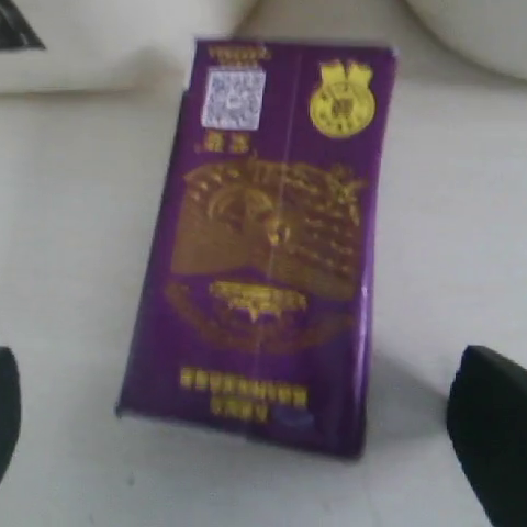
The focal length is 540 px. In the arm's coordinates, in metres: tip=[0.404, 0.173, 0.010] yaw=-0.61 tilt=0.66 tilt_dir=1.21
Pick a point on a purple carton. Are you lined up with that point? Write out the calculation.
Purple carton: at (267, 243)
Where the gripper would land if lowered straight down: (240, 383)
Offset right in the image ≈ 0.008 m
Offset up in the image ≈ 0.027 m
Image right, in the arm's axes = (cos(yaw), sin(yaw)) = (cos(-0.61), sin(-0.61)) = (0.820, -0.573)
Image up, in the arm's axes = (-sin(yaw), cos(yaw)) = (0.573, 0.820)
Move = offset right × image right + offset up × image up = 0.008 × (0.820, -0.573) + 0.027 × (0.573, 0.820) = (0.022, 0.018) m
Goal = tip + move = (0.404, 0.173) + (0.022, 0.018) = (0.426, 0.191) m
Length of the move = √(0.022² + 0.018²) = 0.028 m
Lined up (within 0.02 m)? 0.028 ≥ 0.02, so no
